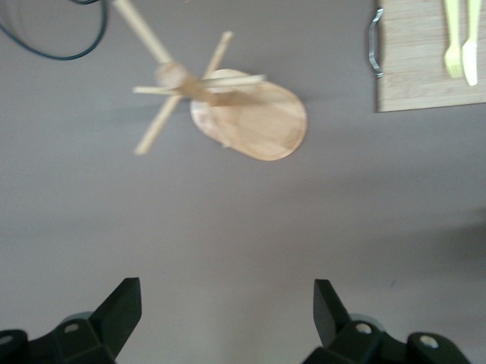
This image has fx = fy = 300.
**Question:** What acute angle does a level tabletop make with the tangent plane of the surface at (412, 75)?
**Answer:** 2°.

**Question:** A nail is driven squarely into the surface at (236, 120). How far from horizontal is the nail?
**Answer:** 90°.

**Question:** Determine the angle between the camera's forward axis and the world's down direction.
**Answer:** 11°.

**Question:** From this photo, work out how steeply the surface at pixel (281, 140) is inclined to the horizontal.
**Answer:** 1°.

